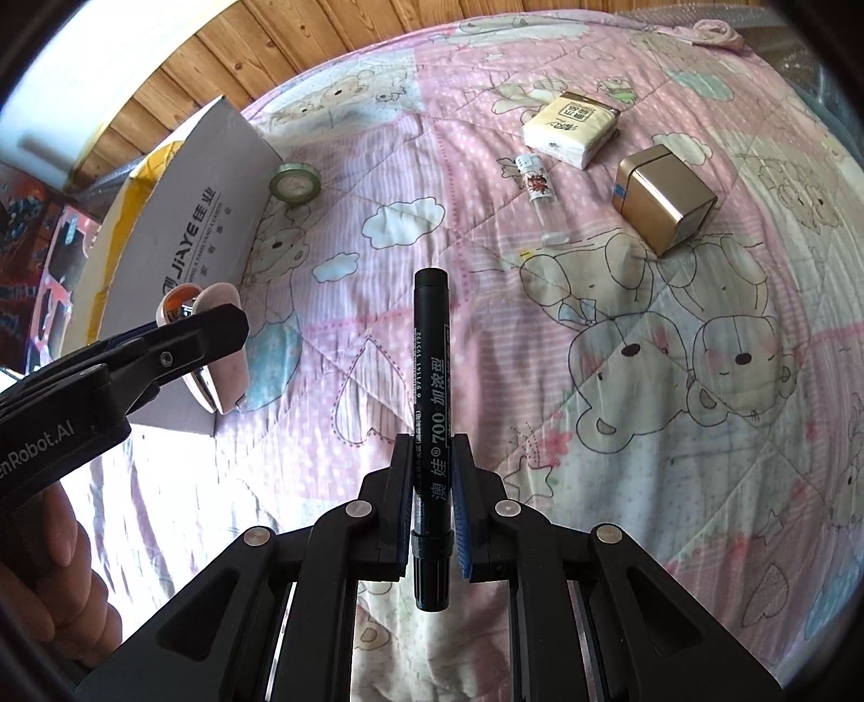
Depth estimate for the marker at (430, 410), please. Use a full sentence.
The z-distance from the camera to the marker at (430, 410) is 11.6 centimeters.

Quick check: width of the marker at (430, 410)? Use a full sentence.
Edge to edge, the marker at (430, 410) spans 1.3 centimeters.

